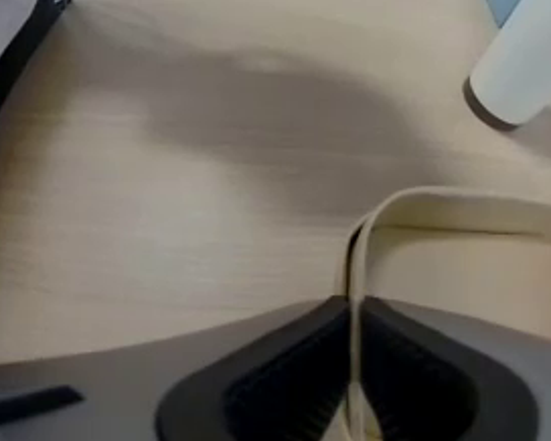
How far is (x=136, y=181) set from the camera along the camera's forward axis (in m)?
0.18

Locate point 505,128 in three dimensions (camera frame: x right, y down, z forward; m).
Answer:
(0.189, -0.070, 0.198)

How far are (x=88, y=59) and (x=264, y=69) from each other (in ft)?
0.44

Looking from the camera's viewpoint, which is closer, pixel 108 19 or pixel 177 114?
pixel 177 114

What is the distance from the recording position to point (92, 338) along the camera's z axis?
15.4cm

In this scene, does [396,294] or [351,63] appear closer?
[396,294]

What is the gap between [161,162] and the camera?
18.1 centimetres

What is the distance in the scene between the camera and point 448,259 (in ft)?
0.49

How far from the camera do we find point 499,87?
0.17 m

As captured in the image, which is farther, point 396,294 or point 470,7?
point 470,7

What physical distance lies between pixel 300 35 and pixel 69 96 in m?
0.18

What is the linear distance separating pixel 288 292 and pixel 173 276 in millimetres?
60

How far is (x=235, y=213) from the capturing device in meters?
0.17

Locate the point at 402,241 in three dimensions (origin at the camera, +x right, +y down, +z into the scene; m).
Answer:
(0.065, 0.013, 0.152)

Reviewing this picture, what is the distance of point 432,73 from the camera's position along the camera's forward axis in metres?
0.22

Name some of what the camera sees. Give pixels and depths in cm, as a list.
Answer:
- tan container (513, 245): 15.1 cm

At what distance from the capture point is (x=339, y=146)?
19.1 cm

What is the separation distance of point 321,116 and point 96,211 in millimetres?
150
